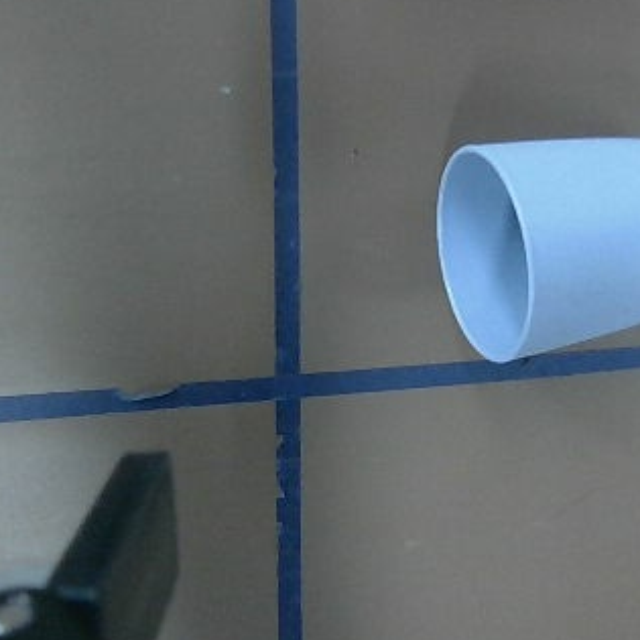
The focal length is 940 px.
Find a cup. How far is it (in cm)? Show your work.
Position in the image: (578, 240)
Opposite edges: (594, 138), (608, 333)
Apparent size = sqrt((608 - 594)^2 + (333 - 138)^2) = 196 px
Actual size: about 6.8 cm
Distance = focal length * actual size / apparent size = 940 * 6.8 / 196 = 32.6 cm
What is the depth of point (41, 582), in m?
0.348
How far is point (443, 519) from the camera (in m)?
0.384
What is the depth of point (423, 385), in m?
0.374
